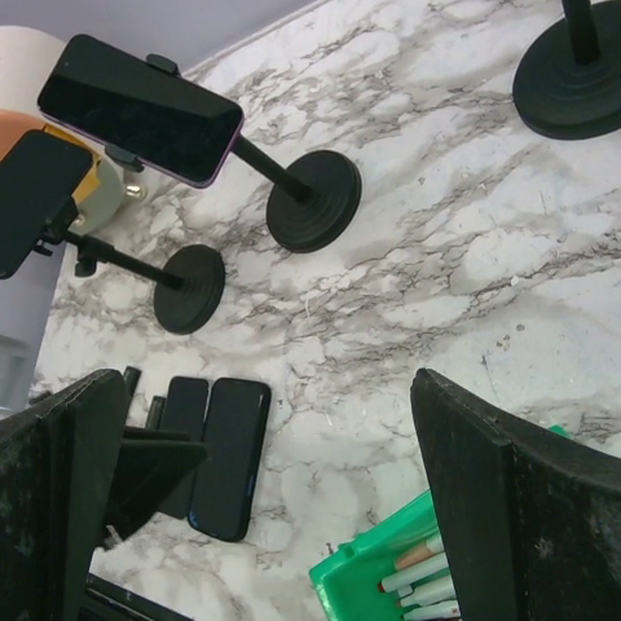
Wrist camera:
Input: If air were blown at the black phone located at column 13, row 203 from the outside inward toward the photo's middle, which way would the black phone located at column 13, row 203 be pushed, right or left?
Output: right
Input: If detections are sorted by top-left-origin y in descending order, which comes first, the pink-edged phone located at column 139, row 109 or the black phone located at column 13, row 203?
Output: the black phone
Input: If you pull the black phone located at column 13, row 203 toward the centre of the photo, on which side of it are you, right or left?
Output: right
Input: If you covered the half of the photo that does show the pink-edged phone located at column 139, row 109, which half would stay visible, right or left?
Output: right
